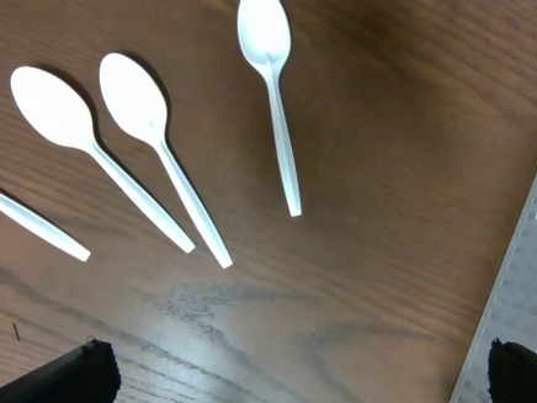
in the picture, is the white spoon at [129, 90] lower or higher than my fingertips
In the picture, the white spoon at [129, 90] appears higher than the fingertips.

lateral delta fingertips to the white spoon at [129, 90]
Lining my fingers up with the white spoon at [129, 90] takes a sideways move of 11.9 centimetres left.

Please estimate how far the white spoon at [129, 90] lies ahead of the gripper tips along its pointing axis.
Along the gripper's pointing direction, the white spoon at [129, 90] lies ahead of the fingertips by 22.3 centimetres.

